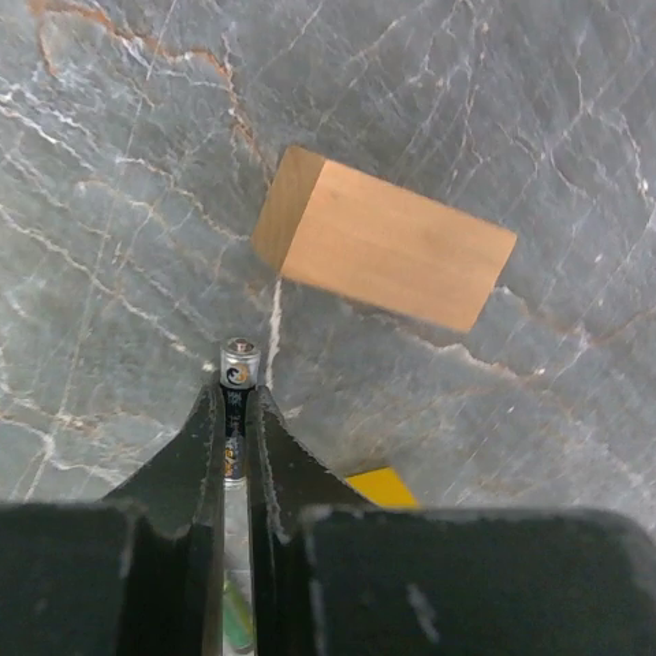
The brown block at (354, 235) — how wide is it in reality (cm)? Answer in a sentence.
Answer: The breadth of the brown block at (354, 235) is about 2.4 cm.
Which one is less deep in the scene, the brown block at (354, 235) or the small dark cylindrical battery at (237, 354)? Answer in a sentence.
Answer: Between the brown block at (354, 235) and the small dark cylindrical battery at (237, 354), the one more in the foreground is the brown block.
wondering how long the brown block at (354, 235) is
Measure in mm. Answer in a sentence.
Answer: The overall length of the brown block at (354, 235) works out to 54 mm.
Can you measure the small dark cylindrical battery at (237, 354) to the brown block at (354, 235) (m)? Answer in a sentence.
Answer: The estimated distance from the brown block at (354, 235) to the small dark cylindrical battery at (237, 354) is 0.041 m.
